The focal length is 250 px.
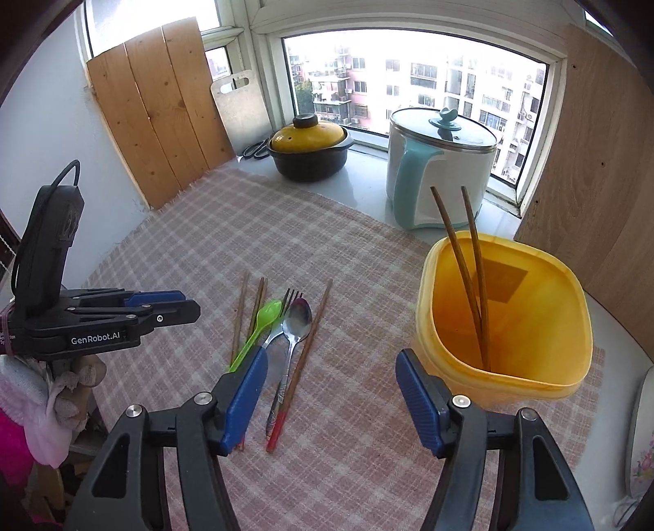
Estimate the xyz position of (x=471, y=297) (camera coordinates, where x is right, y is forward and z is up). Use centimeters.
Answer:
(11.3, 17.6, -1.0)

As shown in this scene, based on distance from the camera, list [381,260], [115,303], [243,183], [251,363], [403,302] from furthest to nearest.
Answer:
[243,183]
[381,260]
[403,302]
[115,303]
[251,363]

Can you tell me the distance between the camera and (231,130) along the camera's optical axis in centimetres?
53.7

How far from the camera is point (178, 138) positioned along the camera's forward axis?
44.6 cm

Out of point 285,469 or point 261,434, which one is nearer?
point 285,469

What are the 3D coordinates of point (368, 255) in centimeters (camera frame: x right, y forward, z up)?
(5.4, 34.6, 3.9)

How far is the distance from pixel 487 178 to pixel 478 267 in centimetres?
22.9

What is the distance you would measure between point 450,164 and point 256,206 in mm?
337

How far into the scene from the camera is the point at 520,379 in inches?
4.13

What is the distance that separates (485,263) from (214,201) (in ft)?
1.640

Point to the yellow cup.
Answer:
(507,327)

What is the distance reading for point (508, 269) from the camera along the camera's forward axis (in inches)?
7.02

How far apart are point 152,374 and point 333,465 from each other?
0.859ft

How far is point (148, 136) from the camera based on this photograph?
0.382 meters

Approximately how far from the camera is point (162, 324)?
157 mm

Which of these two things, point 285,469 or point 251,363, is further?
point 285,469

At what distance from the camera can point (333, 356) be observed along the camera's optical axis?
270mm

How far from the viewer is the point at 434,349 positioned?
0.126 metres
